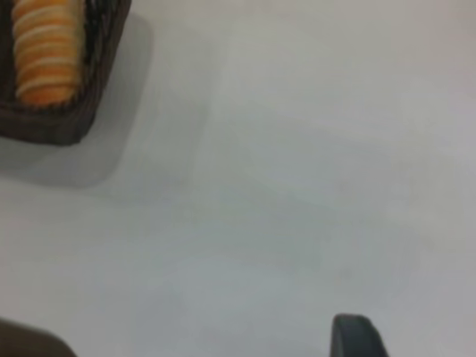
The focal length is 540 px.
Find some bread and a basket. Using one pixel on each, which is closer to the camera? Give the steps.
Bread: pixel (45, 45), depth ≈ 44.0 cm
Basket: pixel (32, 120), depth ≈ 38.8 cm
Depths: 38.8 < 44.0
Closer: basket
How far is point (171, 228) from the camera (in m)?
0.45
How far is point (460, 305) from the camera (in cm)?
43.2
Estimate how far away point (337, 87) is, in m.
0.52
